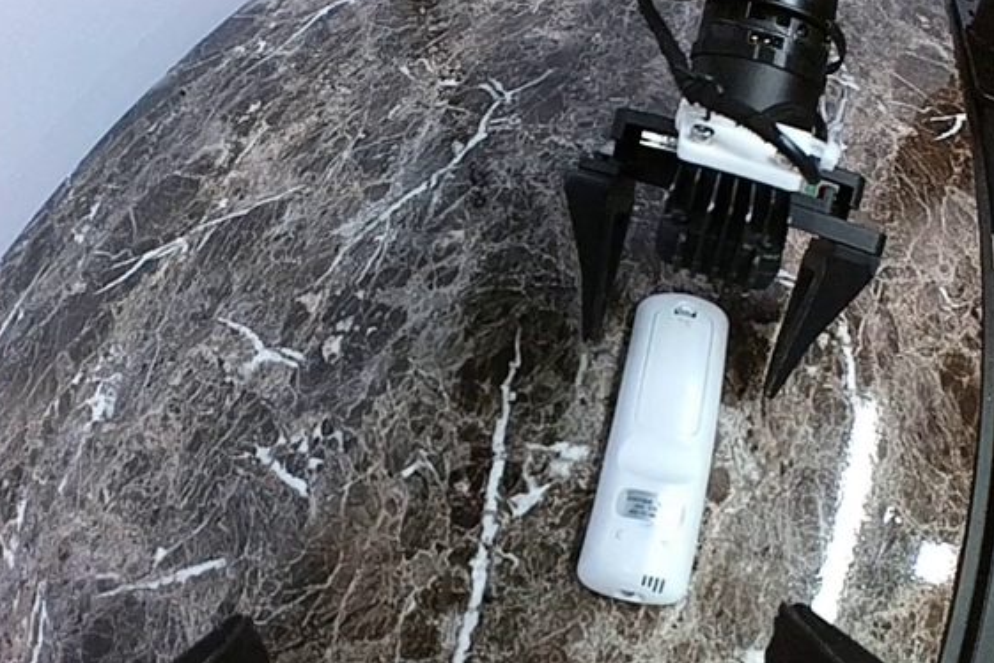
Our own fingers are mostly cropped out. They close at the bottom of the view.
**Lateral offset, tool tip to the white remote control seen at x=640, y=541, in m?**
Close to 0.049 meters right.

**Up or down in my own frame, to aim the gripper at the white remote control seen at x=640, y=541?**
You'd move down.

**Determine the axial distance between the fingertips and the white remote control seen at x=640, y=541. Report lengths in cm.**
I'd say 10.8 centimeters.

